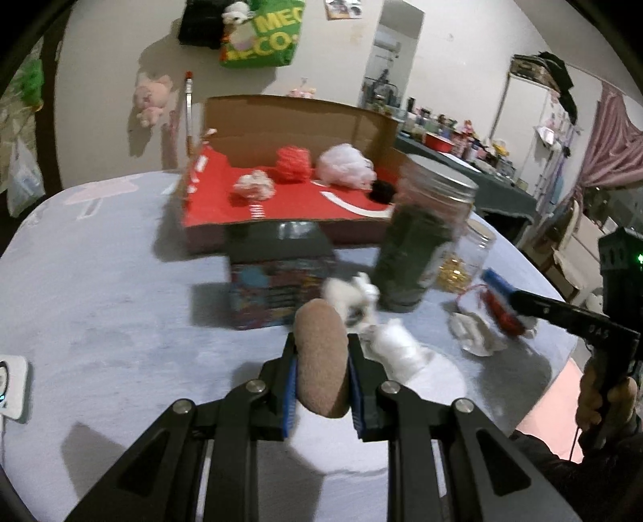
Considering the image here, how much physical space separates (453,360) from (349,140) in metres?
0.423

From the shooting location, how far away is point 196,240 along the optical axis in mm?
199

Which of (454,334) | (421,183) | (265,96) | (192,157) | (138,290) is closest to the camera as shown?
(421,183)

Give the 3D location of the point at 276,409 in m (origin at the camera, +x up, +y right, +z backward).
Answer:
(-0.043, -0.015, -0.072)

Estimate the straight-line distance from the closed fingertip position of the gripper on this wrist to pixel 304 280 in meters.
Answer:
0.043

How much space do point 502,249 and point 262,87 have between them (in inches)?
47.73

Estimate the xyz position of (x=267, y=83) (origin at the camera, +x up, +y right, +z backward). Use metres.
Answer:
(0.954, -0.267, -0.907)

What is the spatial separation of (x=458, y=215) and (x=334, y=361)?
0.438 feet

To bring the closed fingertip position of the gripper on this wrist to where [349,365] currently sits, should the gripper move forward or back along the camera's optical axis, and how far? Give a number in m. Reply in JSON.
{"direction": "back", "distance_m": 0.035}

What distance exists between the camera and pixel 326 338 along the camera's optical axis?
9.8 centimetres

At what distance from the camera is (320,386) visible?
8.5 cm

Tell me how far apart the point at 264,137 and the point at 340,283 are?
1.143 feet

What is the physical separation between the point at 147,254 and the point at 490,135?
2.383 m

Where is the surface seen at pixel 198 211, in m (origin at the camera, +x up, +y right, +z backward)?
(0.070, -0.128, -0.226)

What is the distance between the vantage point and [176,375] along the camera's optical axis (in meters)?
0.131

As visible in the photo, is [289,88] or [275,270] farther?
[289,88]

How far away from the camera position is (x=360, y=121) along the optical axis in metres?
0.402

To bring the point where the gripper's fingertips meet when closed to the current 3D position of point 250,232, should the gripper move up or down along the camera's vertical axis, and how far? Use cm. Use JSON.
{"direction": "up", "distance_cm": 6.4}

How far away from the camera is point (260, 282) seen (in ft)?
0.472

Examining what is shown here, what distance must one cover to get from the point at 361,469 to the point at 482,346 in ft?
0.509

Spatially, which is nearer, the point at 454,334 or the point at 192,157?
the point at 454,334

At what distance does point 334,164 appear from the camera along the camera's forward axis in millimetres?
367

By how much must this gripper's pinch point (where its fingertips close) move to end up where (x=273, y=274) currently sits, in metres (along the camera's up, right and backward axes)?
(0.037, -0.028, -0.013)

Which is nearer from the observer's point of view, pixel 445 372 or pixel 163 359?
pixel 163 359

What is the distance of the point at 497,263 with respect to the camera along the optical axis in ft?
1.080

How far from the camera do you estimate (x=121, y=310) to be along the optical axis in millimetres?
151

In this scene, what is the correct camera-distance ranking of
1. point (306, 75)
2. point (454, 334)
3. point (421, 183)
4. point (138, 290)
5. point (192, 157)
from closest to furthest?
point (421, 183) → point (138, 290) → point (454, 334) → point (192, 157) → point (306, 75)
